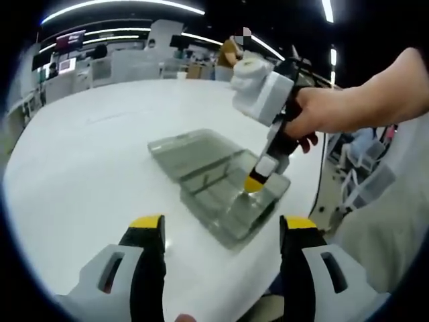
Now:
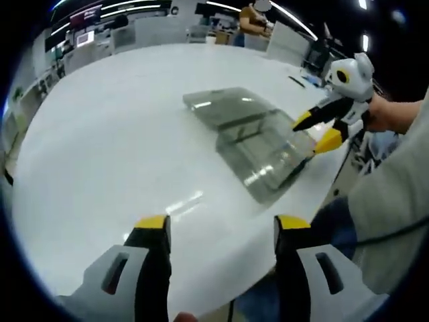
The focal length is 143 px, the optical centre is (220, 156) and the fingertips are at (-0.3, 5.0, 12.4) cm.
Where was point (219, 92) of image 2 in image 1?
[184, 137]
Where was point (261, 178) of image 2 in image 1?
[229, 224]
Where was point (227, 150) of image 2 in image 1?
[192, 200]
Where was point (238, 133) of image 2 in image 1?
[204, 181]
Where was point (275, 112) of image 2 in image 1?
[241, 152]
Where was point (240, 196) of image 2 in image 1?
[209, 245]
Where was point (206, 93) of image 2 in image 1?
[171, 139]
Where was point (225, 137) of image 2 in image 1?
[189, 187]
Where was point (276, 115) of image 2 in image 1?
[242, 156]
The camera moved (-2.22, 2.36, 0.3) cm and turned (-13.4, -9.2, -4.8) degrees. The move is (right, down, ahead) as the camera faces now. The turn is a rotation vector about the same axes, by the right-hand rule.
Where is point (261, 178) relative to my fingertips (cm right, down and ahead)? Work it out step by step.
Same point in image 1: (229, 224)
Lens distortion: too large to triangulate
Depth ≈ 16.2 cm
Right of the camera ≈ 4.8 cm
Down from the camera ≈ 2.6 cm
From the fingertips = (right, down, depth) - fingertips = (4.8, 2.6, 16.2) - (-0.3, 5.0, 12.4) = (5.1, -2.4, 3.8) cm
Would the fingertips close on that exact spot? no
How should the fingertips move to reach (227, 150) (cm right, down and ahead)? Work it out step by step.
Same point in image 1: (192, 200)
Lens distortion: too large to triangulate
Depth ≈ 20.0 cm
Right of the camera = (x - centre x) × depth / focal length = (227 - 220) × 20.0 / 143 = 1.0 cm
Down from the camera = (y - centre y) × depth / focal length = (150 - 156) × 20.0 / 143 = -0.8 cm
From the fingertips = (right, down, depth) - fingertips = (1.0, -0.8, 20.0) - (-0.3, 5.0, 12.4) = (1.3, -5.8, 7.6) cm
Would the fingertips close on that exact spot? no
